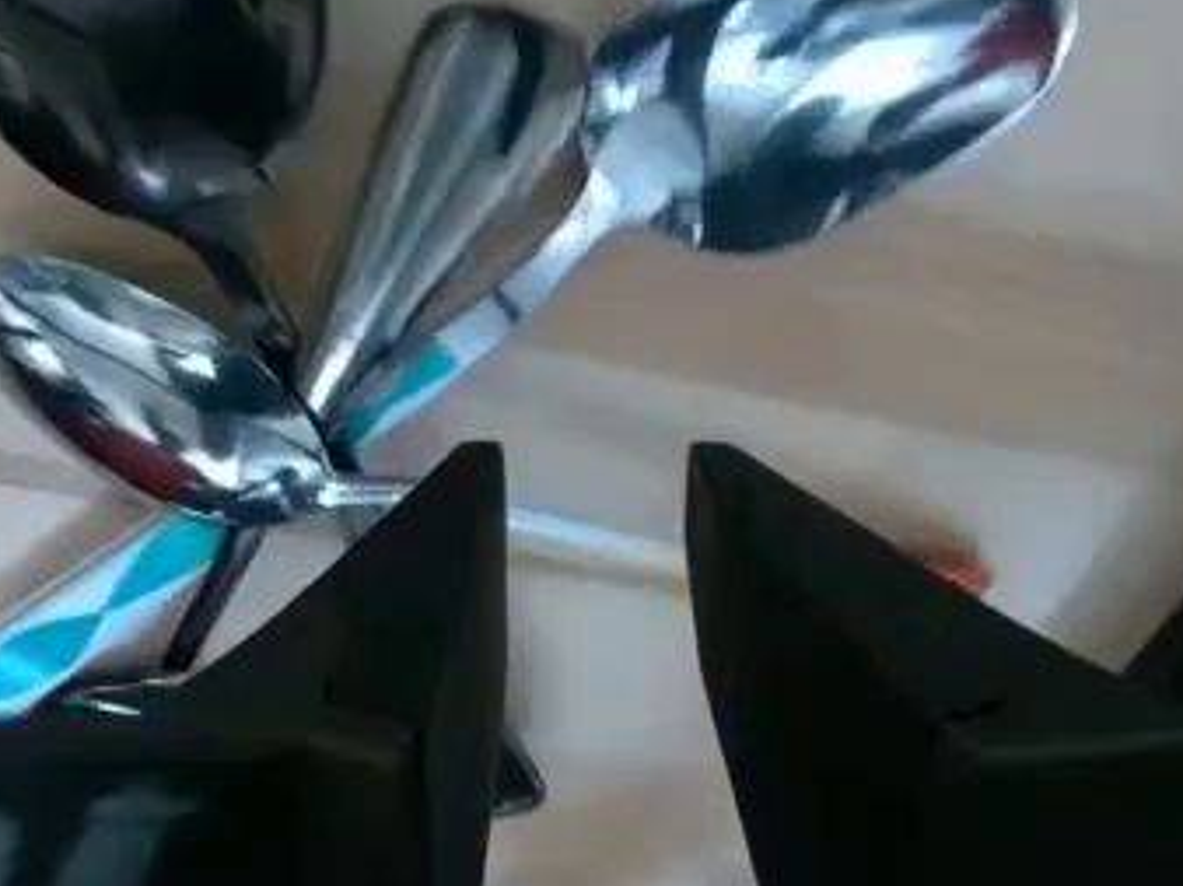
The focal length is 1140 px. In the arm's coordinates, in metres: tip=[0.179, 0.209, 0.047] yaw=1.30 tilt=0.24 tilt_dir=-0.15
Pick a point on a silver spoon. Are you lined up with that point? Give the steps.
Silver spoon: pixel (845, 47)
Spot straight below the gripper: (564, 269)
Error right in the image ≈ 0.030 m
Error up in the image ≈ 0.030 m
Image right, in the arm's axes = (cos(yaw), sin(yaw)) = (cos(1.30), sin(1.30)) = (0.267, 0.964)
Image up, in the arm's axes = (-sin(yaw), cos(yaw)) = (-0.964, 0.267)
Move = error right * image right + error up * image up = 0.030 * (0.267, 0.964) + 0.030 * (-0.964, 0.267) = (-0.021, 0.037) m
Target = tip + move = (0.179, 0.209) + (-0.021, 0.037) = (0.158, 0.246) m
Length of the move = sqrt((-0.021)^2 + 0.037^2) = 0.043 m
Lined up (within 0.02 m)? 0.043 >= 0.02, so no
